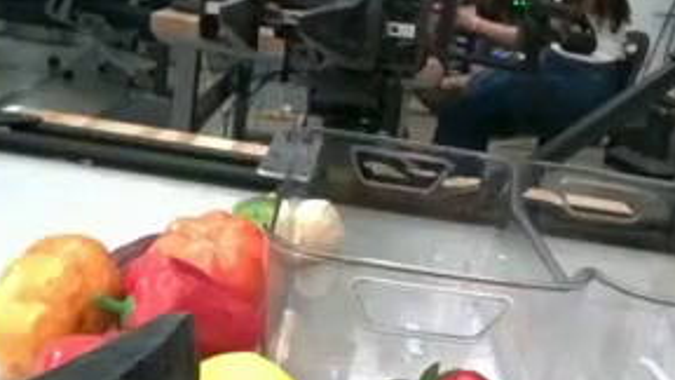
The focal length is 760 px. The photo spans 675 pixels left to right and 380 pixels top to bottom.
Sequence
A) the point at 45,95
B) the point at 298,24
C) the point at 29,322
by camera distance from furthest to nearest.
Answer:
the point at 45,95
the point at 298,24
the point at 29,322

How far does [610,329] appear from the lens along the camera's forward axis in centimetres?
37.0

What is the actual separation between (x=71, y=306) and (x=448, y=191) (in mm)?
443

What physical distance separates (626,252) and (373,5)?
1.233 feet

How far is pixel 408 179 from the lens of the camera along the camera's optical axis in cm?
74.5

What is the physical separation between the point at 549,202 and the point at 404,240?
0.200 m

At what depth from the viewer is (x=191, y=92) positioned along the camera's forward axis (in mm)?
2095

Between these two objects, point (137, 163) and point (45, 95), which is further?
point (45, 95)

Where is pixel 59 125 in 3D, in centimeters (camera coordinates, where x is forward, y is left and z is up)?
(82.2, 29.0, 6.7)

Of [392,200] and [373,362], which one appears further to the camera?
[392,200]

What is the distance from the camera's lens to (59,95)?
13.808 ft

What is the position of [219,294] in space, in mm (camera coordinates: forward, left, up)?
(403, 61, -55)

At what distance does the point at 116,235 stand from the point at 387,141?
0.891 feet

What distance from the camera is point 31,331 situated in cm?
36.9

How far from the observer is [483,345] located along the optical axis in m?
0.376

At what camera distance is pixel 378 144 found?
2.414 feet

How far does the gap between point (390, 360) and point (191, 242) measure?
148 millimetres

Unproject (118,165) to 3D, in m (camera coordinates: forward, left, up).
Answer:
(0.755, 0.211, 0.023)

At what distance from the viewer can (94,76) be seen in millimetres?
4711

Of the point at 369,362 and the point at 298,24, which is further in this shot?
the point at 298,24

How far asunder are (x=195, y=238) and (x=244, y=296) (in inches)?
2.08

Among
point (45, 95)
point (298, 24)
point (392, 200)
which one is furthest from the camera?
point (45, 95)

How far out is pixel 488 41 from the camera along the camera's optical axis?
7.272 feet
